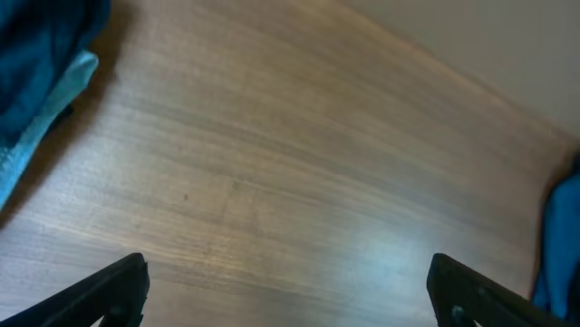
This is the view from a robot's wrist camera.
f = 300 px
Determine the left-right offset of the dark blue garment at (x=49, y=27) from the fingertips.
left by 0.190 m
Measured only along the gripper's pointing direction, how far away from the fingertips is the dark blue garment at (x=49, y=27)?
roughly 0.182 m
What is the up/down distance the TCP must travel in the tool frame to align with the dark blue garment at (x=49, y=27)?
up by 0.068 m
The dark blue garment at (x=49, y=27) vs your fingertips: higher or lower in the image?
higher
